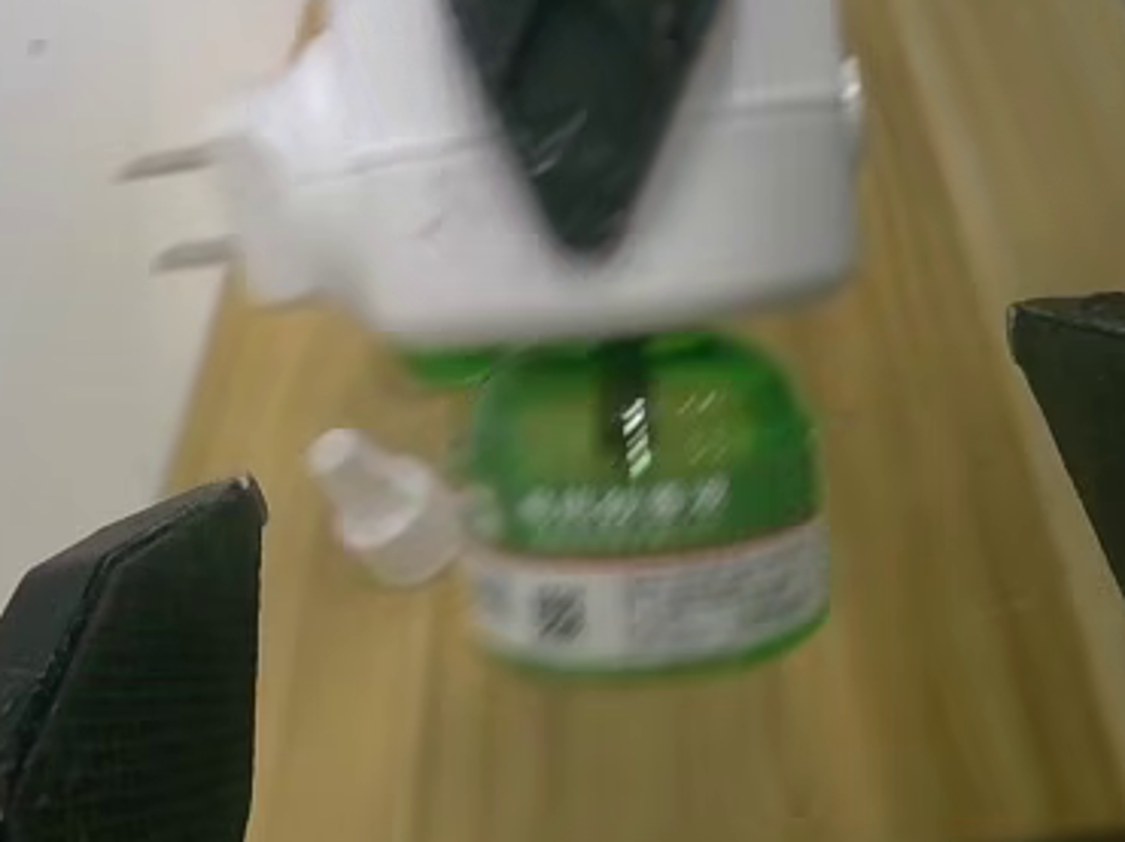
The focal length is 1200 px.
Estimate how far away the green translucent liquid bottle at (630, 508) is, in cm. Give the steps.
Real size: about 3.5 cm
Endpoints: (471, 524), (819, 490)
Size in pixels = sqrt((819 - 471)^2 + (524 - 490)^2) = 350 px
Depth = focal length * real size / size in pixels = 1200 * 3.5 / 350 = 12.0 cm
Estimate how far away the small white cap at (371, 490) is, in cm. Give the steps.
Real size: about 4.6 cm
Endpoints: (320, 439), (446, 566)
Size in pixels = sqrt((446 - 320)^2 + (566 - 439)^2) = 179 px
Depth = focal length * real size / size in pixels = 1200 * 4.6 / 179 = 30.8 cm
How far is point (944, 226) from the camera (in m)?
0.280
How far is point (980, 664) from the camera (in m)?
0.221
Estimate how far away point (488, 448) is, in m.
0.121
